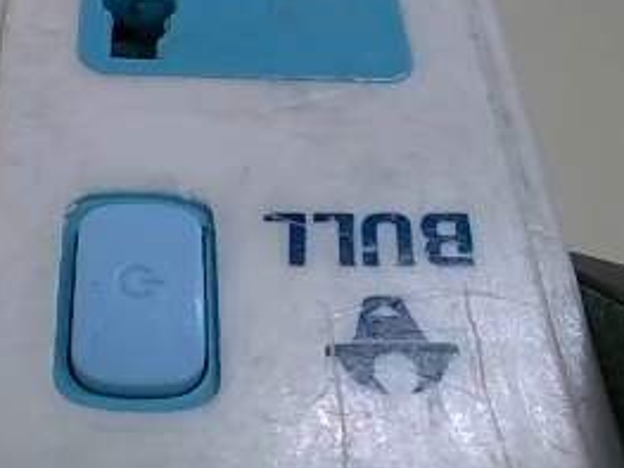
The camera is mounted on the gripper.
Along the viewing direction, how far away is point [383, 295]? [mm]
79 mm
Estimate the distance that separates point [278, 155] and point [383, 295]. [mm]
16 mm
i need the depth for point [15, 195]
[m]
0.077 m
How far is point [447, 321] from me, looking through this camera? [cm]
7.9 cm
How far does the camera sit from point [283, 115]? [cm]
8.7 cm
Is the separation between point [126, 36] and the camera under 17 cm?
yes
